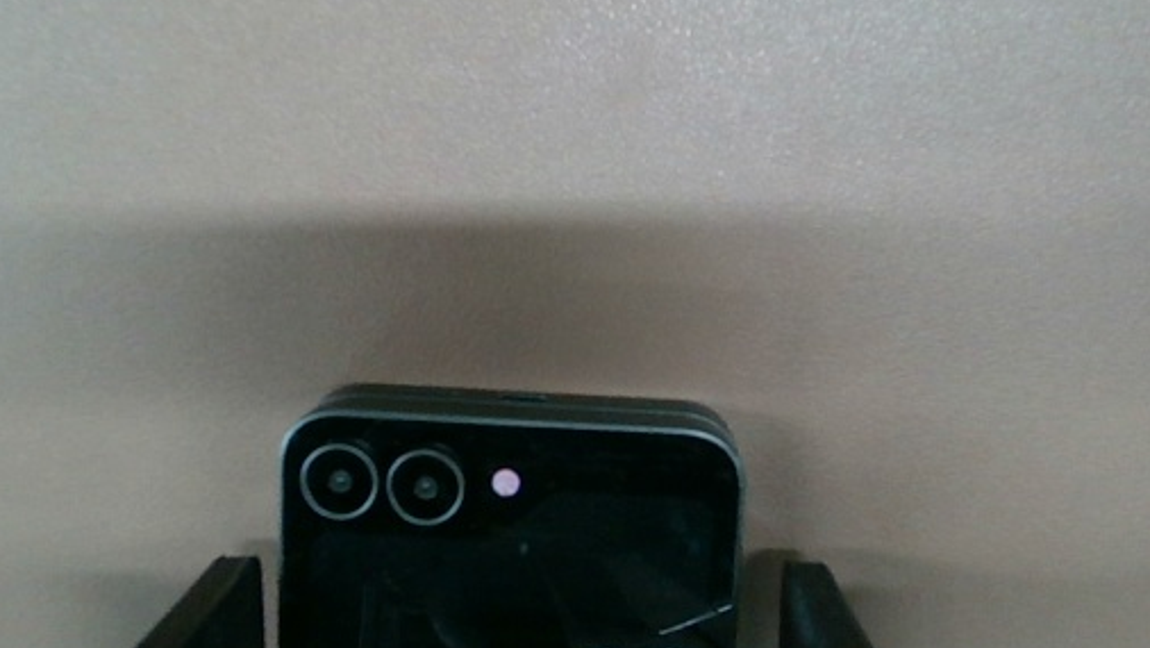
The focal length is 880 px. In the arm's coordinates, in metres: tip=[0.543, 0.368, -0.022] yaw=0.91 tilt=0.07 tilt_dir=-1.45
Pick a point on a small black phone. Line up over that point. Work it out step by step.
Small black phone: at (512, 590)
Going straight down, the gripper lands at: (524, 581)
Error right in the image ≈ 0.002 m
Error up in the image ≈ 0.014 m
Image right, in the arm's axes = (cos(yaw), sin(yaw)) = (cos(0.91), sin(0.91)) = (0.614, 0.790)
Image up, in the arm's axes = (-sin(yaw), cos(yaw)) = (-0.790, 0.614)
Move = error right × image right + error up × image up = 0.002 × (0.614, 0.790) + 0.014 × (-0.790, 0.614) = (-0.010, 0.010) m
New position = tip + move = (0.543, 0.368) + (-0.010, 0.010) = (0.533, 0.378) m
Length of the move = √((-0.010)² + 0.010²) = 0.014 m
Lined up to begin with (within 0.02 m)? 0.014 < 0.02, so yes
